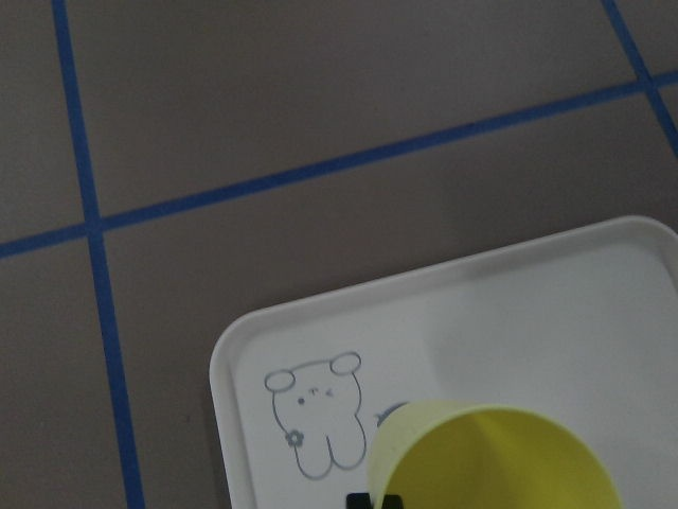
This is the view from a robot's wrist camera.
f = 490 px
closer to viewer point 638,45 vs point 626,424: Point 626,424.
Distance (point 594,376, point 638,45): 248 mm.
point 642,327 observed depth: 308 mm.
